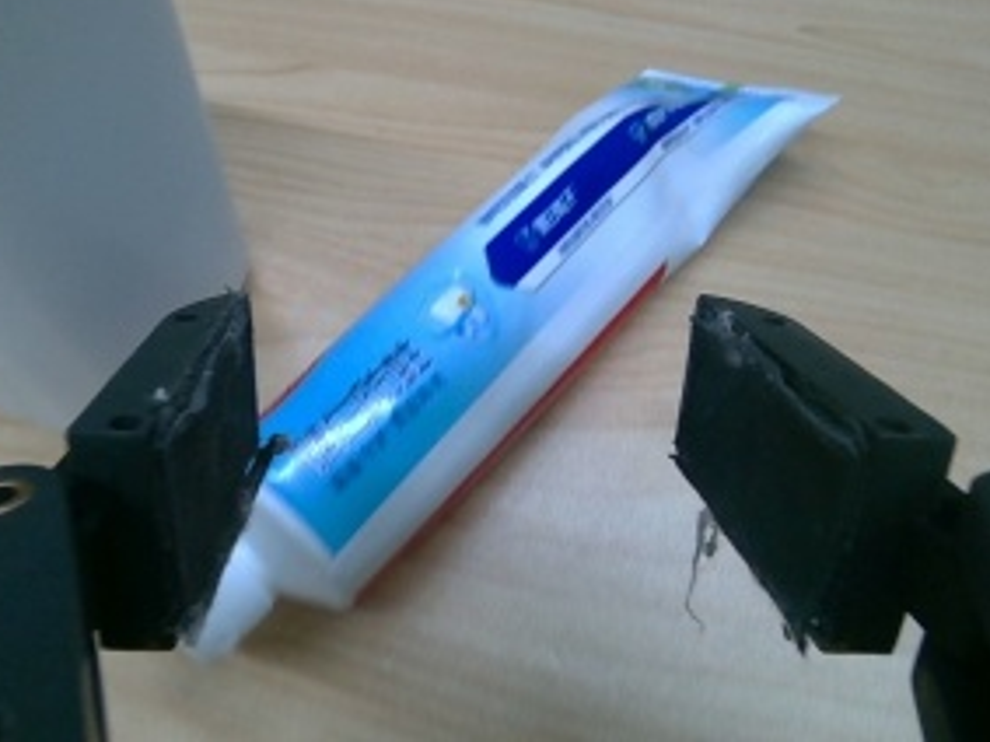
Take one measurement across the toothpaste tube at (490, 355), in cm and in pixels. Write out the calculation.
Real span ≈ 3.9 cm
Opposite edges: (408, 274), (540, 404)
Apparent span = √((540 − 408)² + (404 − 274)²) = 185 px
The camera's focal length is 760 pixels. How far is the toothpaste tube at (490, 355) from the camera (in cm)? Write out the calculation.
Distance from the camera = focal length × real span ÷ apparent span = 760 × 3.9 ÷ 185 = 16.0 cm
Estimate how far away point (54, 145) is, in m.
0.12
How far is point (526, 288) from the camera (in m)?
0.16
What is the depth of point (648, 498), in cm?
16.4
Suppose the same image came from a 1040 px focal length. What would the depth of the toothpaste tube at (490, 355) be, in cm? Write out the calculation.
Distance from the camera = focal length × real span ÷ apparent span = 1040 × 3.9 ÷ 185 = 21.9 cm
